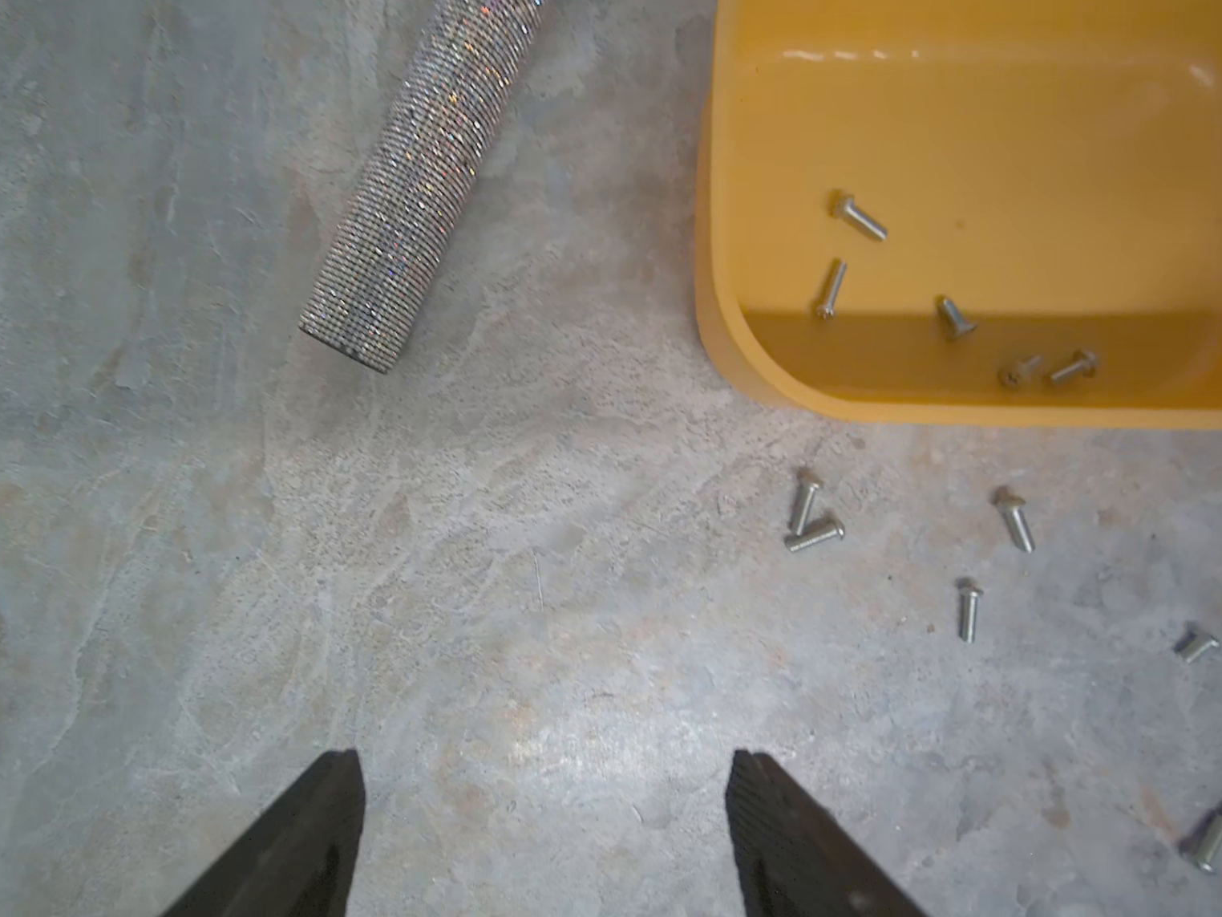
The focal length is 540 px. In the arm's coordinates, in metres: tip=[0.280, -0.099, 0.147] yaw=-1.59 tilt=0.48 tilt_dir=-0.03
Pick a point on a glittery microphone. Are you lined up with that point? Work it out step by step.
Glittery microphone: at (443, 115)
Where the gripper would land: (547, 592)
Offset right in the picture ~ -0.038 m
Offset up in the picture ~ 0.170 m
Picture right, in the arm's axes = (cos(yaw), sin(yaw)) = (cos(-1.59), sin(-1.59)) = (-0.019, -1.000)
Picture up, in the arm's axes = (-sin(yaw), cos(yaw)) = (1.000, -0.019)
Move = offset right * picture right + offset up * picture up = -0.038 * (-0.019, -1.000) + 0.170 * (1.000, -0.019) = (0.171, 0.035) m
Goal = tip + move = (0.280, -0.099) + (0.171, 0.035) = (0.451, -0.064) m
Length of the move = sqrt(0.171**2 + 0.035**2) = 0.175 m
Lined up (within 0.02 m)? 0.175 >= 0.02, so no
